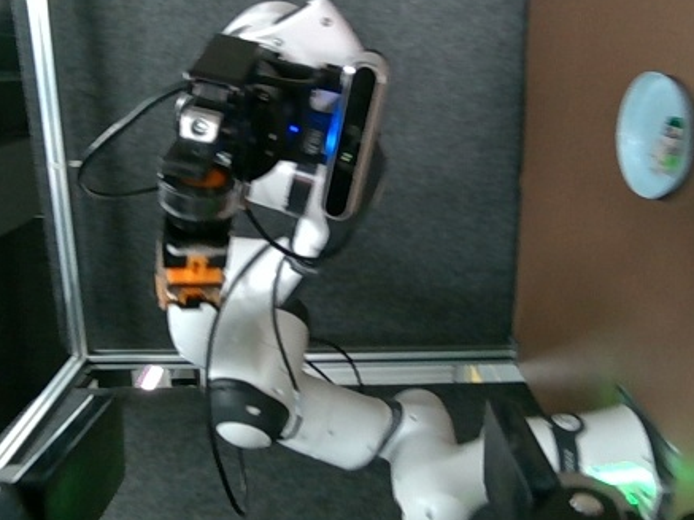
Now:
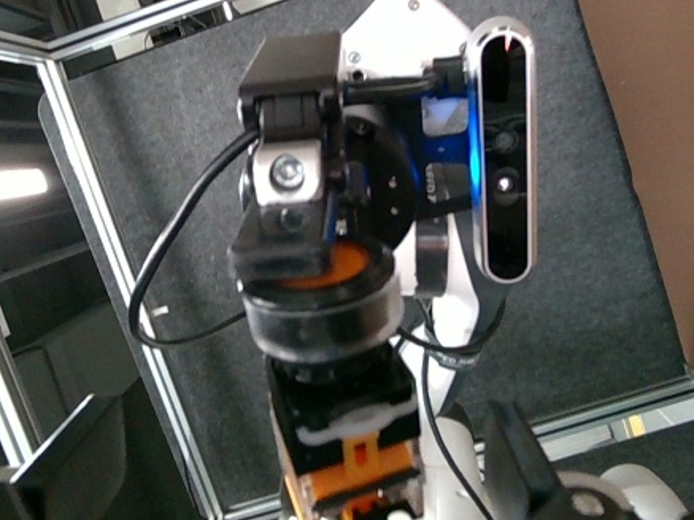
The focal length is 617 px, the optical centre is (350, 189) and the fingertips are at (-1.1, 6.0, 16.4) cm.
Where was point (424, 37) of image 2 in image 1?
[327, 46]
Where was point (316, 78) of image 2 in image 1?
[231, 79]
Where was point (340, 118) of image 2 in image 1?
[241, 100]
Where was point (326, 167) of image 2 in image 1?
[223, 126]
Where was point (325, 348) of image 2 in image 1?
[193, 214]
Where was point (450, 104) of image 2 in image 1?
[331, 94]
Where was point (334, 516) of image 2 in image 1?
[176, 295]
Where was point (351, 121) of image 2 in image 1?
[258, 92]
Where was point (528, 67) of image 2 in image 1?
[380, 90]
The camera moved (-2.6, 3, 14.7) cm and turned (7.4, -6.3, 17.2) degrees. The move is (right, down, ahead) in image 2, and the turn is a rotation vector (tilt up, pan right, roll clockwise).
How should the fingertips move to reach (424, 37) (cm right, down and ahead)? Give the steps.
Same point in image 1: (327, 46)
Lens distortion: small
Corrected for the turn = (327, 46) rotated by (-7.4, 6.3, -17.2) degrees = (365, 130)
Parallax in y = 130 − 37 = 93 px
Pixels from centre = 130 − 189 = -59 px
Depth = (focal length × move down − pixels from centre × move ahead) / parallax = (617 × 3 − (-59) × 14.7) / 93 = (1851 − (-867.3)) / 93 = 2718.3 / 93 = 29.2 cm
Right of the camera = (x − centre x) × depth / focal length = (424 − 350) × 29.2 / 617 = 3.5 cm
Down from the camera = (y − centre y) × depth / focal length = (37 − 189) × 29.2 / 617 = -7.2 cm
Offset = (right, down, depth) − fingertips = (3.5, -7.2, 29.2) − (-1.1, 6.0, 16.4) = (4.6, -13.2, 12.8) cm
Between the fingers? no
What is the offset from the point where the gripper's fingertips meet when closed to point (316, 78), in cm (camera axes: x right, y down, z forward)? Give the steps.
Same point in image 1: (231, 79)
Lens distortion: small
Corrected for the turn = (231, 79) rotated by (-7.4, 6.3, -17.2) degrees = (286, 189)
Parallax in y = 189 − 78 = 111 px
Pixels from centre = 189 − 189 = 0 px
Depth = (focal length × move down − pixels from centre × move ahead) / parallax = (617 × 3 − 0 × 14.7) / 111 = (1851 − 0) / 111 = 1851 / 111 = 16.7 cm
Right of the camera = (x − centre x) × depth / focal length = (316 − 350) × 16.7 / 617 = -0.9 cm
Down from the camera = (y − centre y) × depth / focal length = (78 − 189) × 16.7 / 617 = -3.0 cm
Offset = (right, down, depth) − fingertips = (-0.9, -3.0, 16.7) − (-1.1, 6.0, 16.4) = (0.2, -9.0, 0.3) cm
Between the fingers? no
